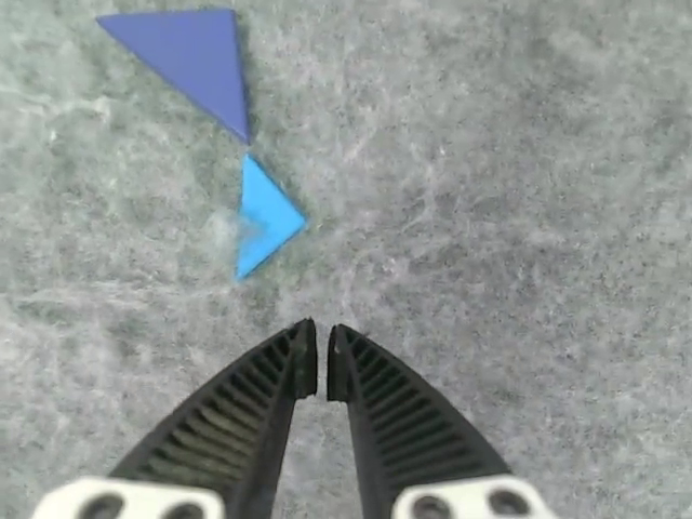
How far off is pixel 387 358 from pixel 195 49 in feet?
0.440

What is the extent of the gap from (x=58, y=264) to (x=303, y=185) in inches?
3.76

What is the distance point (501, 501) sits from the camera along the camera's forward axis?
0.245 ft

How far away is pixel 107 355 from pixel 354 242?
103mm

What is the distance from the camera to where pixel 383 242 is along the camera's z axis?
19.4cm

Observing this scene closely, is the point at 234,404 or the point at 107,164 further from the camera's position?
the point at 107,164

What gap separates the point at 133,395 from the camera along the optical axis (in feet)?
0.613

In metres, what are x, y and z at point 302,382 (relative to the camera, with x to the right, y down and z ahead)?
(-0.013, 0.030, 0.121)

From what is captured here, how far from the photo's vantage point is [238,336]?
0.190 m

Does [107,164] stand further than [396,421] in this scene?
Yes

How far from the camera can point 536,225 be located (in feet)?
0.658

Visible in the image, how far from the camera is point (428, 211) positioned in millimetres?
196

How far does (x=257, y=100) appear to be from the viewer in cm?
18.7

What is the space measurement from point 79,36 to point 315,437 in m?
0.177

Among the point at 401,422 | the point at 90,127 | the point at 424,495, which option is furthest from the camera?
the point at 90,127

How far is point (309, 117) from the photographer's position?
190 mm

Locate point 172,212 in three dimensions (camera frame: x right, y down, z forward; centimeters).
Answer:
(-7.0, -1.8, 18.6)

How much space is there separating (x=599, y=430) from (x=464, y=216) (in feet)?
0.354

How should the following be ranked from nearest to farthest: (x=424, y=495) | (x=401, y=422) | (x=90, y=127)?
(x=424, y=495) → (x=401, y=422) → (x=90, y=127)

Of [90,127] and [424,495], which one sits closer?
[424,495]

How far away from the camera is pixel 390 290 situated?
7.69 inches

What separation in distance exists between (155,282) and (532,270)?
0.150 meters

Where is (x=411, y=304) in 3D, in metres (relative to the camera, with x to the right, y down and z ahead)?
(0.022, 0.018, 0.196)
